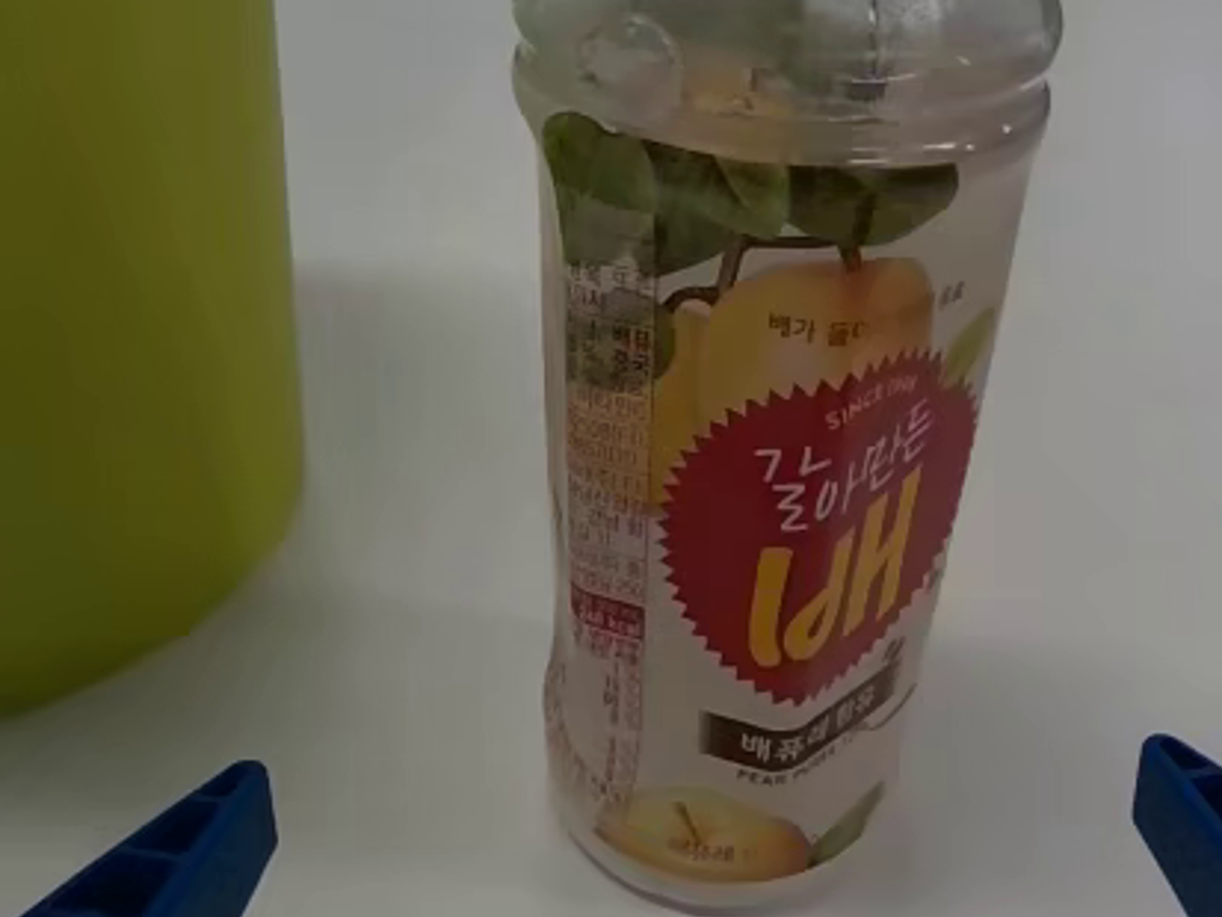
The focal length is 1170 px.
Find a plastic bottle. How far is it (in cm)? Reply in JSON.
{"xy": [782, 208], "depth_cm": 12.6}
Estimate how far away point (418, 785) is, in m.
0.223
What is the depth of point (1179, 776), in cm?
12.9
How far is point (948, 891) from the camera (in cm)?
20.9
